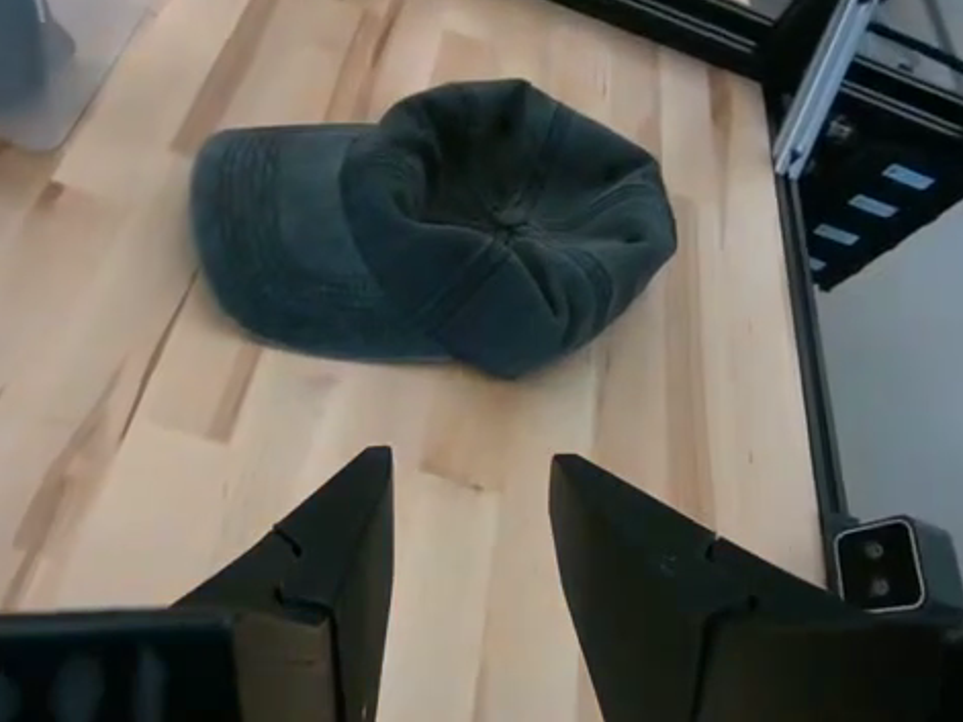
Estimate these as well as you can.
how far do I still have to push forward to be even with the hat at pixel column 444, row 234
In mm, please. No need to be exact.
239 millimetres
